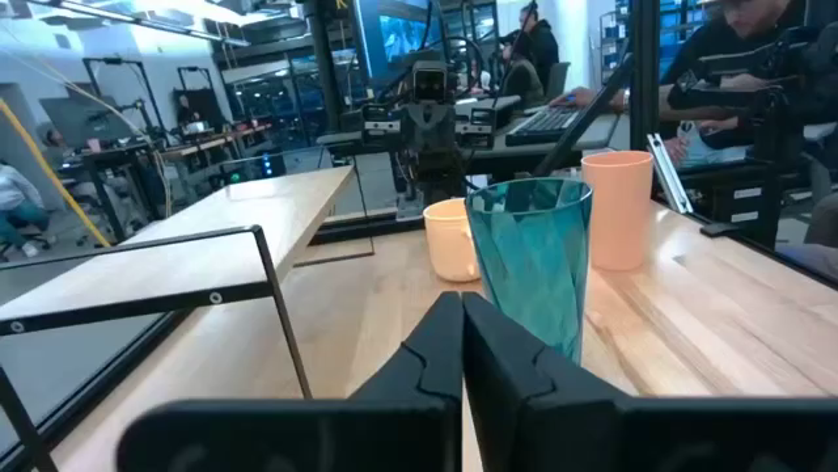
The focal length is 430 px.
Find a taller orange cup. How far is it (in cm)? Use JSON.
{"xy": [616, 171], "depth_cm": 45.7}
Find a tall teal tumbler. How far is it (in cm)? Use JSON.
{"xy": [528, 214], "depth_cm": 26.4}
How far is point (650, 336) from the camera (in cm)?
37.8
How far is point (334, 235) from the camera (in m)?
0.780
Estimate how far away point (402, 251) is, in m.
0.679
